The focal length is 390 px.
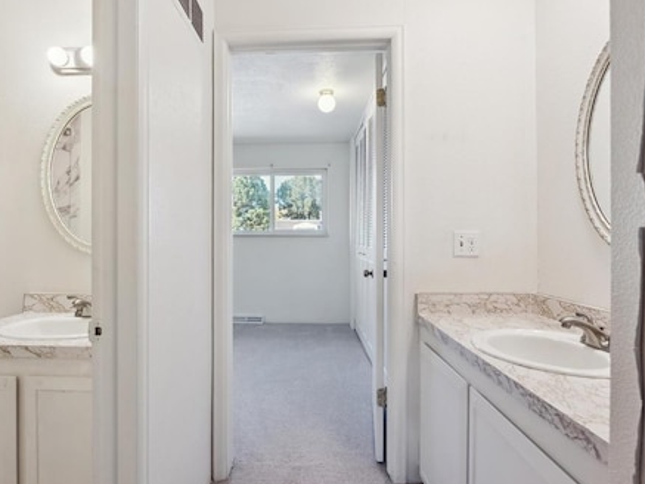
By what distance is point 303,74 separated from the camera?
3.10m

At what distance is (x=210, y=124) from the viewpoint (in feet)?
5.82

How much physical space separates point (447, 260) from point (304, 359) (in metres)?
2.19

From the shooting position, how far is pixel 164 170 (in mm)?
1190

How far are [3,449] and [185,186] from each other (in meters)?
1.08

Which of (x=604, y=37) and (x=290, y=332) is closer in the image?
(x=604, y=37)

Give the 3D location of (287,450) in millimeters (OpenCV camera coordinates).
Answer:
(-197, 1101, 2071)

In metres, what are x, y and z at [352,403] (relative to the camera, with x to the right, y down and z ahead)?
(0.19, 1.10, 2.71)

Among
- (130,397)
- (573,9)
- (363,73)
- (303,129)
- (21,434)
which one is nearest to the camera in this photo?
(130,397)

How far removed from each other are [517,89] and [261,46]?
120 centimetres

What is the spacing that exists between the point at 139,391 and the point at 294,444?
1.36 m

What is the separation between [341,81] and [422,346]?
2.34 meters

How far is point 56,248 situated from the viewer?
176cm

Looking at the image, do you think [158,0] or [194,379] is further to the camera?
[194,379]

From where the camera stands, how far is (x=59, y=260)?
5.76 feet

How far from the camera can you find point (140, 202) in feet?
3.36

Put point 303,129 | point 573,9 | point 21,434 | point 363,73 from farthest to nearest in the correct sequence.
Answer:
point 303,129
point 363,73
point 573,9
point 21,434

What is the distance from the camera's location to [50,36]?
5.71ft

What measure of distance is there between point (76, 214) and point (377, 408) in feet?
5.74

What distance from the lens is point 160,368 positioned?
3.75 ft

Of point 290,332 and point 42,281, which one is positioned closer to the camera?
point 42,281

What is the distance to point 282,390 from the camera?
291 centimetres

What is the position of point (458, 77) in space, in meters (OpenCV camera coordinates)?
(0.61, -0.76, 1.88)
